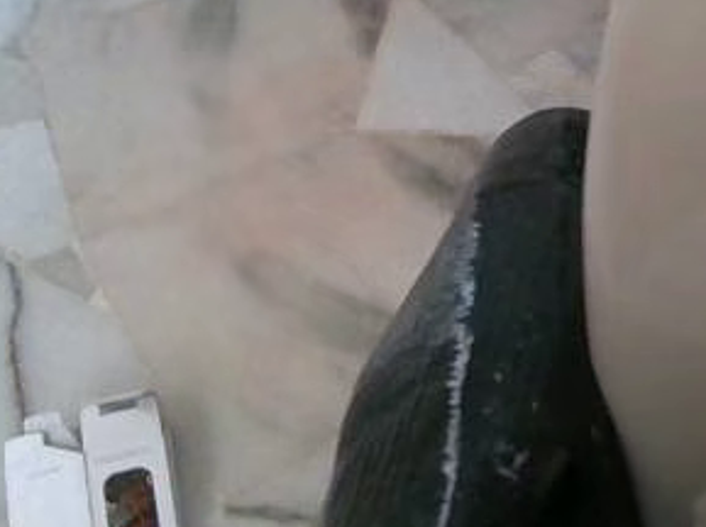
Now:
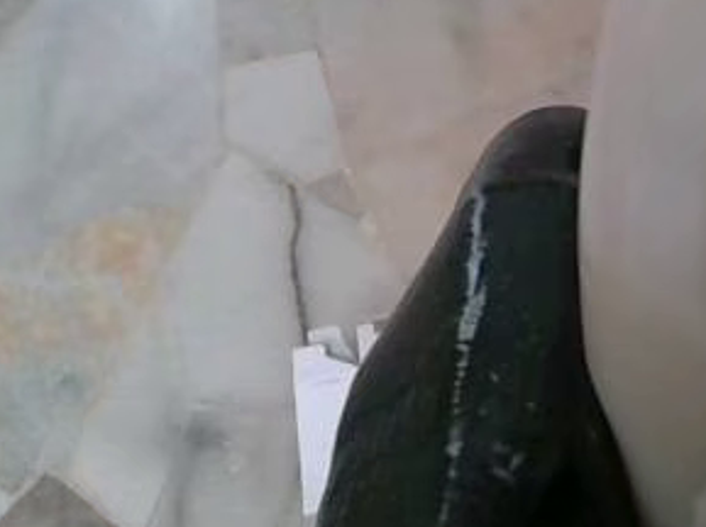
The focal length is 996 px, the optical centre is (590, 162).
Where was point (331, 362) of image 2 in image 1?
[48, 450]
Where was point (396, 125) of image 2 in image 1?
[132, 196]
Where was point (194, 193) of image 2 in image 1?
out of view
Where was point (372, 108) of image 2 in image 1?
[105, 179]
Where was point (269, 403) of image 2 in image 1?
out of view
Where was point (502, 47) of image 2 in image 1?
[247, 113]
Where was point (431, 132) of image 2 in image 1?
[170, 202]
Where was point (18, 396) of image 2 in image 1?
out of view
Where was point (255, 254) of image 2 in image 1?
out of view
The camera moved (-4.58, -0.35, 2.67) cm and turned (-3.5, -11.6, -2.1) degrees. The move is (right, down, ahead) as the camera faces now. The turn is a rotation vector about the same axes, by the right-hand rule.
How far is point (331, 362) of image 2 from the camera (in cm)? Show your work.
Same point in image 1: (48, 450)
Lens distortion: small
Without the rotation = (48, 450) rotated by (3.5, 11.6, 2.1) degrees = (284, 350)
Disparity in x = 284 - 331 = -47 px
Pixels from centre = 284 - 590 = -306 px
Depth = (focal length · move right - pixels from centre · move ahead) / disparity = (996 · (-4.58) - (-306) · 2.67) / (-47) = (-4561.68 - (-817.02)) / (-47) = -3744.66 / (-47) = 79.7 cm
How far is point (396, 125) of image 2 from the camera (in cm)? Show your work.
Same point in image 1: (132, 196)
Lens distortion: small
Without the rotation = (132, 196) rotated by (3.5, 11.6, 2.1) degrees = (358, 123)
Disparity in x = 358 - 396 = -38 px
Pixels from centre = 358 - 590 = -232 px
Depth = (focal length · move right - pixels from centre · move ahead) / disparity = (996 · (-4.58) - (-232) · 2.67) / (-38) = (-4561.68 - (-619.44)) / (-38) = -3942.24 / (-38) = 103.7 cm
